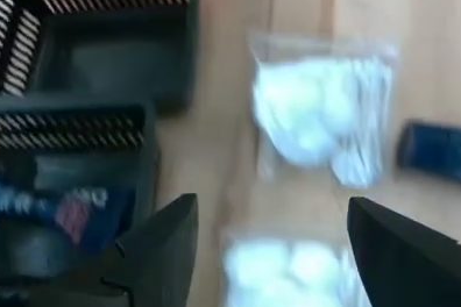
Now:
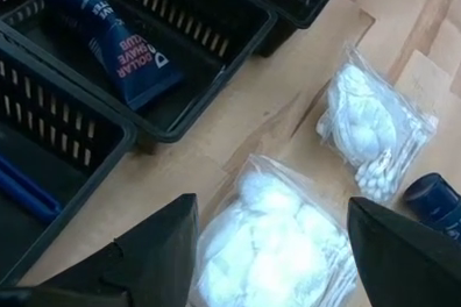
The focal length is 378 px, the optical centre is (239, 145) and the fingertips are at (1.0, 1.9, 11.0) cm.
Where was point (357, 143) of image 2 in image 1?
[311, 152]
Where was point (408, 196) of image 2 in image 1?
[400, 158]
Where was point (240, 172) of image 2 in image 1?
[220, 257]
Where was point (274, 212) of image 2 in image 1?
[266, 281]
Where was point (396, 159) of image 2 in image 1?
[364, 128]
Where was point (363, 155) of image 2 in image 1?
[324, 157]
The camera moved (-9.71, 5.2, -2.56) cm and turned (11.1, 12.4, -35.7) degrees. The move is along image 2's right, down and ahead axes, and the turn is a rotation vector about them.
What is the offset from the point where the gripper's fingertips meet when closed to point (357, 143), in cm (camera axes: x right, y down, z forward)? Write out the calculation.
In image 1: (311, 152)
Lens distortion: small
Without the rotation = (311, 152) rotated by (-11.1, -12.4, 35.7) degrees = (194, 238)
Shift in x = 194 - 357 = -163 px
Pixels from centre = 194 - 239 = -45 px
Depth = (focal length · move right - pixels from centre · move ahead) / shift = (378 · (-9.71) - (-45) · (-2.56)) / (-163) = (-3670.38 - 115.2) / (-163) = -3785.58 / (-163) = 23.2 cm
Right of the camera = (x - centre x) · depth / focal length = (357 - 239) · 23.2 / 378 = 7.2 cm
Down from the camera = (y - centre y) · depth / focal length = (143 - 145) · 23.2 / 378 = -0.1 cm
From the fingertips = (right, down, depth) - fingertips = (7.2, -0.1, 23.2) - (1.0, 1.9, 11.0) = (6.2, -2.0, 12.2) cm
Between the fingers? no
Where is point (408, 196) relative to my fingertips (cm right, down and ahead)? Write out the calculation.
In image 1: (400, 158)
Lens distortion: small
Without the rotation = (400, 158) rotated by (-11.1, -12.4, 35.7) degrees = (261, 293)
Shift in x = 261 - 408 = -147 px
Pixels from centre = 261 - 239 = 22 px
Depth = (focal length · move right - pixels from centre · move ahead) / shift = (378 · (-9.71) - 22 · (-2.56)) / (-147) = (-3670.38 - (-56.32)) / (-147) = -3614.06 / (-147) = 24.6 cm
Right of the camera = (x - centre x) · depth / focal length = (408 - 239) · 24.6 / 378 = 11.0 cm
Down from the camera = (y - centre y) · depth / focal length = (196 - 145) · 24.6 / 378 = 3.3 cm
From the fingertips = (right, down, depth) - fingertips = (11.0, 3.3, 24.6) - (1.0, 1.9, 11.0) = (10.0, 1.4, 13.6) cm
Between the fingers? no
